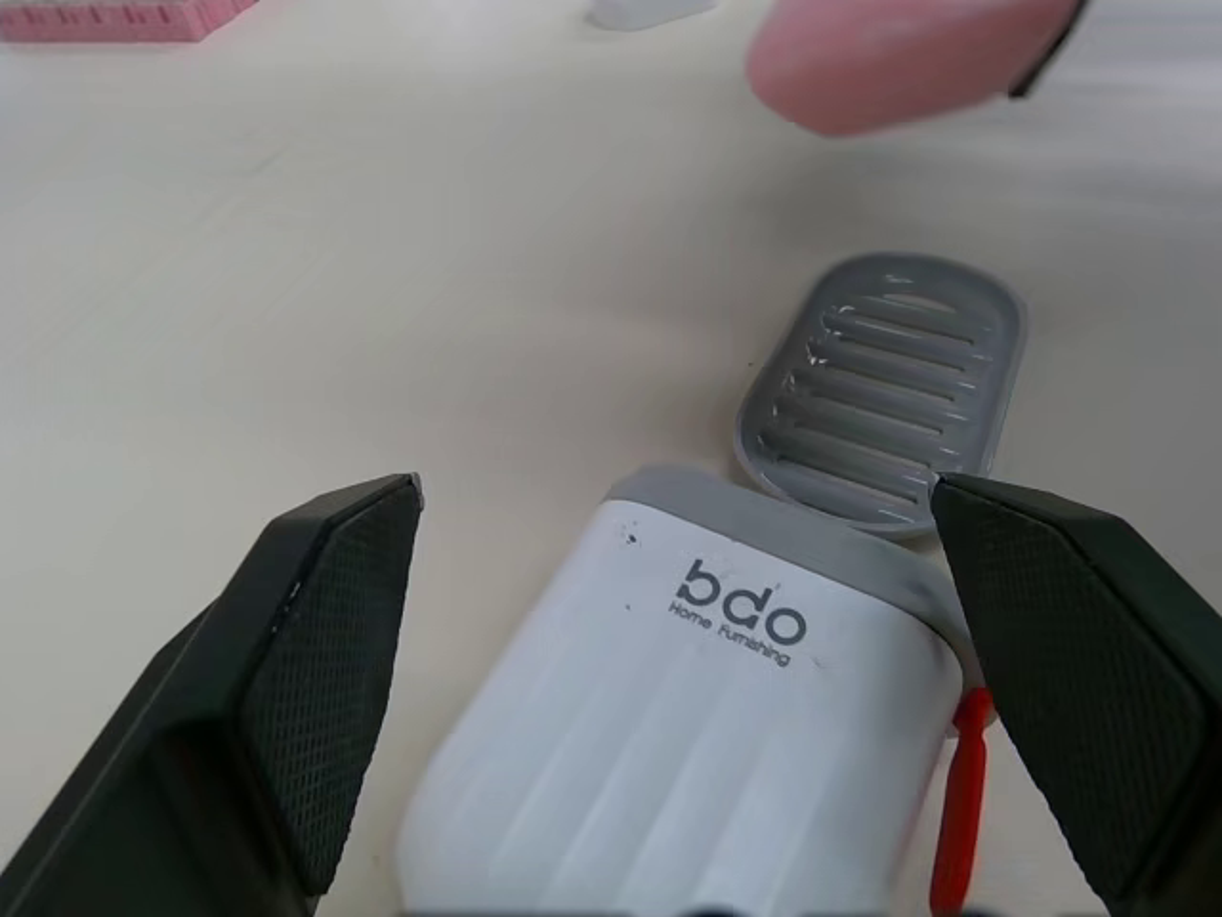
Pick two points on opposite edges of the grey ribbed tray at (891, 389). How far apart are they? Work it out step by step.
True span ~ 5.6 cm
Opposite edges: (780, 345), (999, 432)
Span in pixels = sqrt((999 - 780)**2 + (432 - 345)**2) = 236 px
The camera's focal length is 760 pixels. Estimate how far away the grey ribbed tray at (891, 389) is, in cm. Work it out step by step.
Distance from the camera = focal length * true span / span in pixels = 760 * 5.6 / 236 = 18.0 cm
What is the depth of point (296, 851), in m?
0.065
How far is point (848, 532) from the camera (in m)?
0.120
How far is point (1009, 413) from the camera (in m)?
0.174
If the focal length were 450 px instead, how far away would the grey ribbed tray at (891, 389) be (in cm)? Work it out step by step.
Distance from the camera = focal length * true span / span in pixels = 450 * 5.6 / 236 = 10.7 cm
